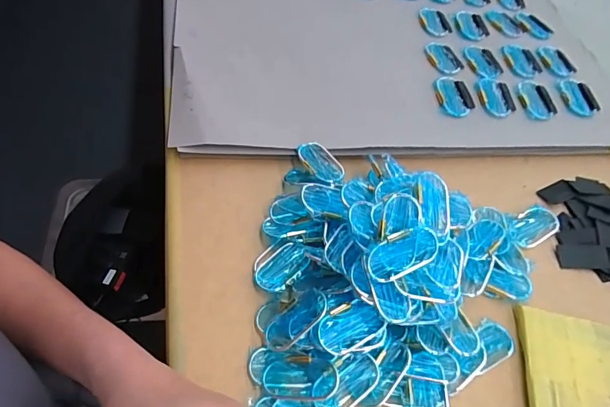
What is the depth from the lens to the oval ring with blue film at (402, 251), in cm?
30.8
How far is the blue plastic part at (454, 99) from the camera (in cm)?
49.0
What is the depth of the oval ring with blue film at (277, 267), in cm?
36.6
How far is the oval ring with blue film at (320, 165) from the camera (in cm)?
41.9
